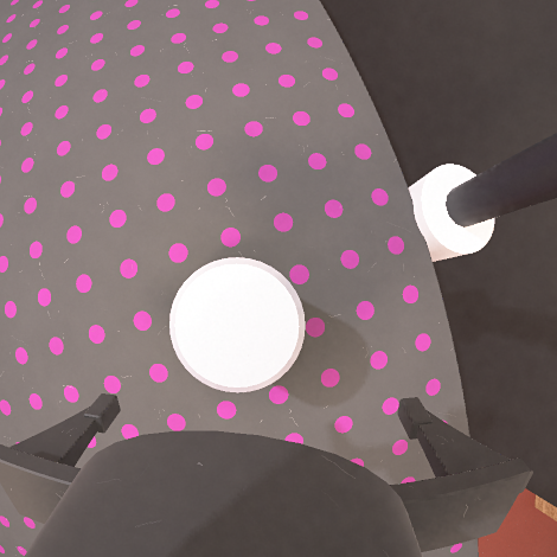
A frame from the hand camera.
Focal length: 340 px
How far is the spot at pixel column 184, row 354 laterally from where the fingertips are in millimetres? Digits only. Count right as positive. -43
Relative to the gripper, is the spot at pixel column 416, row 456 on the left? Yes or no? No
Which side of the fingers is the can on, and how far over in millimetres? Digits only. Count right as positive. -14
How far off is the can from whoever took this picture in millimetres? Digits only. 177
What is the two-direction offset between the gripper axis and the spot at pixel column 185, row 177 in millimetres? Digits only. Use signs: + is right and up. -78, 89
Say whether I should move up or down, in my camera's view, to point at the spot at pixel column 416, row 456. down
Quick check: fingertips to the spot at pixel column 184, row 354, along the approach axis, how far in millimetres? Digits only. 66
